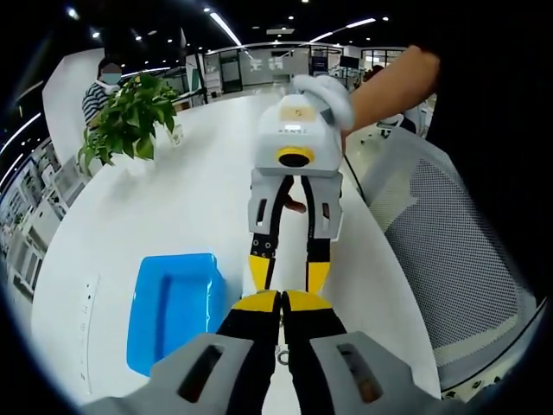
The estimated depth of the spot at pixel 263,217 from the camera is 0.175 m.
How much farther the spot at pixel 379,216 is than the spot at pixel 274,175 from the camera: 0.167 m.
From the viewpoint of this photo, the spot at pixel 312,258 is 0.161 m away.
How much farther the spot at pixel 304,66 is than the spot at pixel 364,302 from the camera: 4.377 m.
